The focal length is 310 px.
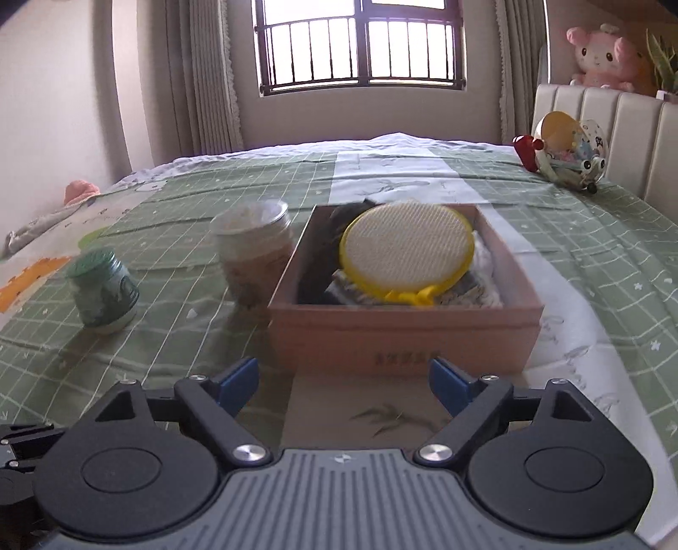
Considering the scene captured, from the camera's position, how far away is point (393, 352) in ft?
0.711

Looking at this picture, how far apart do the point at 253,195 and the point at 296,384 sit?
20.04 inches

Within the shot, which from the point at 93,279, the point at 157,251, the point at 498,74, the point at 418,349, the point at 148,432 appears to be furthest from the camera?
the point at 498,74

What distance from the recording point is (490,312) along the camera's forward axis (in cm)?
19.2

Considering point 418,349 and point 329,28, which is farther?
point 329,28

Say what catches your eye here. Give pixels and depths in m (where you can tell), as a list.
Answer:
- pink cardboard box [402,338]: 0.209 m
- pink plush toy [602,56]
- barred window [362,43]

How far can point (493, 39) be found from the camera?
143.9 cm

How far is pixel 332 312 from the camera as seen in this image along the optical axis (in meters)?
0.204

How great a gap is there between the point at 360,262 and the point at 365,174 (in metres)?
0.525

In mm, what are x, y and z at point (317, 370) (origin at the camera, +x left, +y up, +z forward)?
(20, -66, 235)

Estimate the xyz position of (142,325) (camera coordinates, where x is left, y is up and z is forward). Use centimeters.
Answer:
(22.1, -4.5, 29.6)

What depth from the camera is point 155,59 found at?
4.606 feet

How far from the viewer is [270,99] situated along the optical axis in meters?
1.827

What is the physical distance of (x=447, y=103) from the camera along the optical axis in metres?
1.789

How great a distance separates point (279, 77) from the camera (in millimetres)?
1798

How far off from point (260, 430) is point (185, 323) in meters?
0.159

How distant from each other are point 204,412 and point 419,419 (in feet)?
0.554

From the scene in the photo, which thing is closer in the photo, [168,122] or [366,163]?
[366,163]
